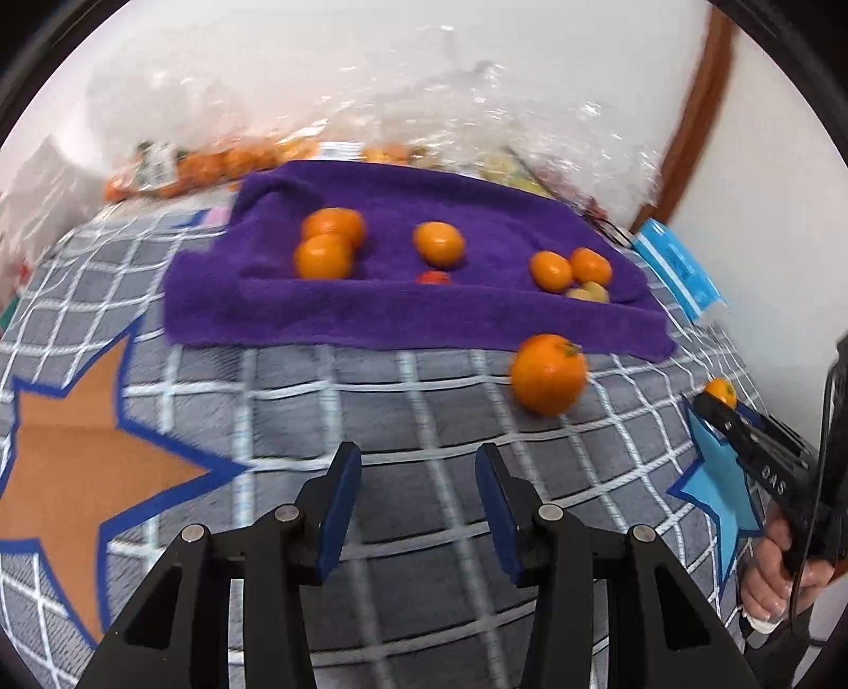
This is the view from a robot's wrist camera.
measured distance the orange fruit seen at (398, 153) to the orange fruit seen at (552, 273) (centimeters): 24.4
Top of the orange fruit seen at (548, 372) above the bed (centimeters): 3.3
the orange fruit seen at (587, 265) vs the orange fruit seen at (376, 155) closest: orange fruit seen at (587, 265)
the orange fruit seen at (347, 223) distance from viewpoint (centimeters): 19.4
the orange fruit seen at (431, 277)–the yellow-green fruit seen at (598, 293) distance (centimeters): 14.7
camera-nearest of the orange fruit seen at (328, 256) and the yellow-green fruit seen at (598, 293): orange fruit
